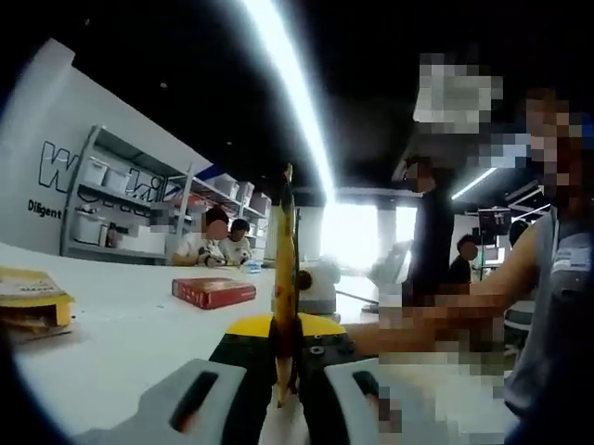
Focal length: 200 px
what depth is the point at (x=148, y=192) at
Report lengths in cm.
239.9cm

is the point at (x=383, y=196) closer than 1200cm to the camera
yes

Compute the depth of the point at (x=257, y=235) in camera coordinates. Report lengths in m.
4.787m

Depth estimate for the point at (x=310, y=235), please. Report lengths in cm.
526.4cm

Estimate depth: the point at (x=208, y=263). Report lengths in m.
1.386m

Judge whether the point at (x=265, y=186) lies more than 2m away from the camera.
yes

